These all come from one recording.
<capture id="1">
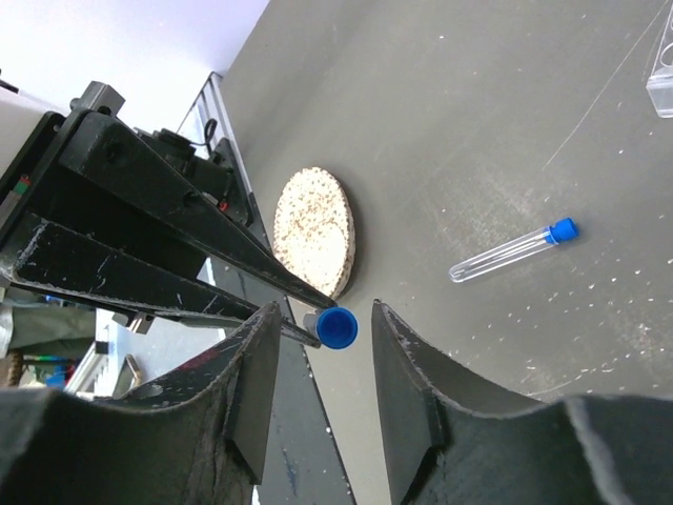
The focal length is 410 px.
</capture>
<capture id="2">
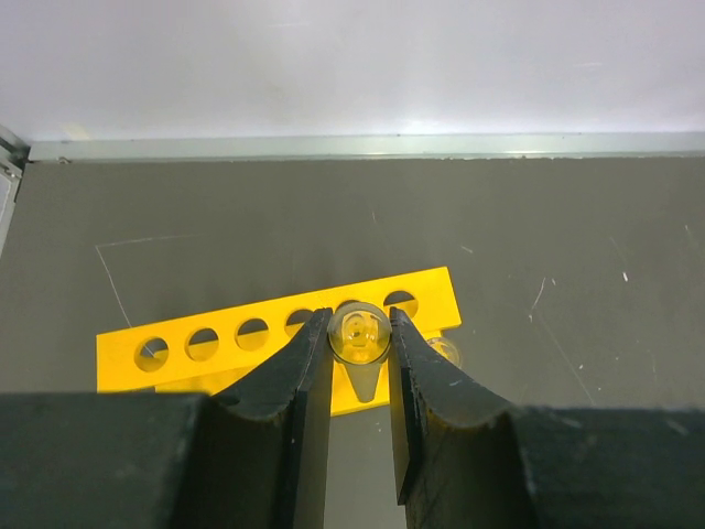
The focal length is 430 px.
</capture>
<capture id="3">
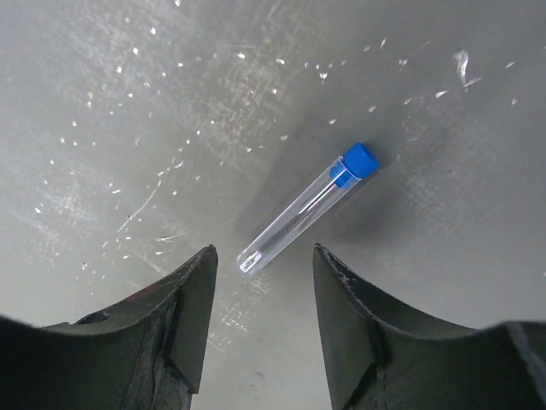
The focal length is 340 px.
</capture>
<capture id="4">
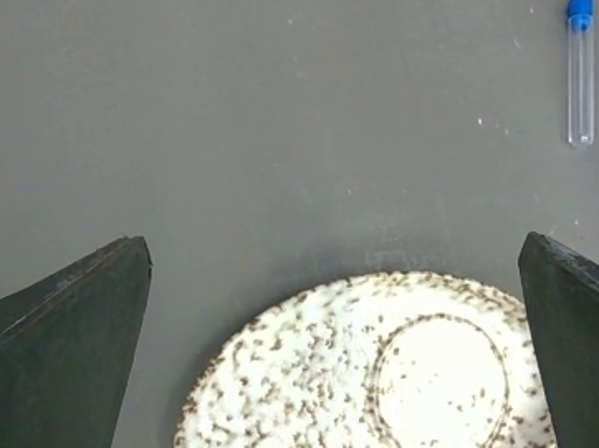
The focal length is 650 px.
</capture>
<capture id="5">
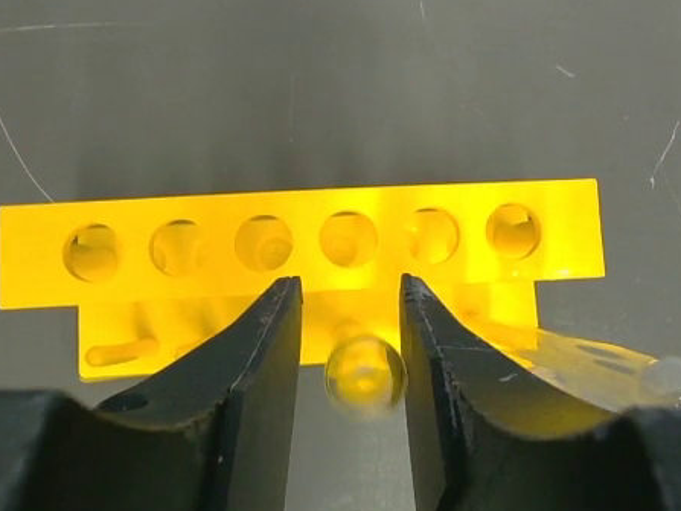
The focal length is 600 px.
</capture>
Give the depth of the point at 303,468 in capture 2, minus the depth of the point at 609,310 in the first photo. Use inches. -5.8 inches
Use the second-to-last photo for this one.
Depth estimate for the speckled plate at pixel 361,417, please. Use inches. About 11.1 inches
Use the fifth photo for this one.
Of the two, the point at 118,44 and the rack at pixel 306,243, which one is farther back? The point at 118,44
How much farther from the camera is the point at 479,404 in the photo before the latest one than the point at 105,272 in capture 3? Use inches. 3.8 inches
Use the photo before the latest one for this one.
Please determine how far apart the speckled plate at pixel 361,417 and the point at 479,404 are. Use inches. About 2.2 inches
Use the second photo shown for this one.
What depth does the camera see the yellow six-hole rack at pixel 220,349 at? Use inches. About 10.4 inches
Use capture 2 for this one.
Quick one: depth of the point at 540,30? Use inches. About 12.5 inches
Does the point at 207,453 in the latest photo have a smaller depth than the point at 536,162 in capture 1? Yes
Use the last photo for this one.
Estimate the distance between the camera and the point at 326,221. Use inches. About 9.0 inches
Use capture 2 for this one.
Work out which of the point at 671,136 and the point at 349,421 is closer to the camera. The point at 349,421
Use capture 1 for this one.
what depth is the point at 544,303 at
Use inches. About 10.1 inches
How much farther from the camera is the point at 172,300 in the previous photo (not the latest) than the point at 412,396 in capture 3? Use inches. 8.7 inches
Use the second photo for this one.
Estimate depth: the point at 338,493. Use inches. About 12.6 inches
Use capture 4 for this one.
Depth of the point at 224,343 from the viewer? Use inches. About 10.9 inches
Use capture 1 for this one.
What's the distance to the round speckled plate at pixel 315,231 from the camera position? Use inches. About 16.9 inches
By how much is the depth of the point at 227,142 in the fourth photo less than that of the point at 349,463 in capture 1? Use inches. 1.8 inches
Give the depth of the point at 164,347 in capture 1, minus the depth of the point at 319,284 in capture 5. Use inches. 16.2 inches
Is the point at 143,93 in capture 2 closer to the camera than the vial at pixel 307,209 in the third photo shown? No
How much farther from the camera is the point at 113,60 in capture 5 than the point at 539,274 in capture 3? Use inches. 6.7 inches
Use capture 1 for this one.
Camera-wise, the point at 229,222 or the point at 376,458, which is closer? The point at 229,222
